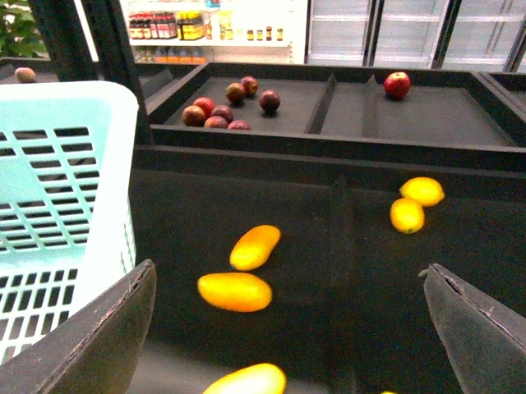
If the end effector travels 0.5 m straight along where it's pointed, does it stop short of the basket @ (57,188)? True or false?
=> False.
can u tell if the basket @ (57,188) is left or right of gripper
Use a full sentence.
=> Relative to the gripper, the basket @ (57,188) is on the left.
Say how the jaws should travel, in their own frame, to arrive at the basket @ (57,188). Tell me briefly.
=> You'd move 0.216 m left, 0.083 m down and 0.213 m forward.
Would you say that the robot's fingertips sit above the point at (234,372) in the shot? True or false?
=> True.
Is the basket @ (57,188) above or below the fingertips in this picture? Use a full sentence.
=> The basket @ (57,188) appears above the fingertips in the picture.
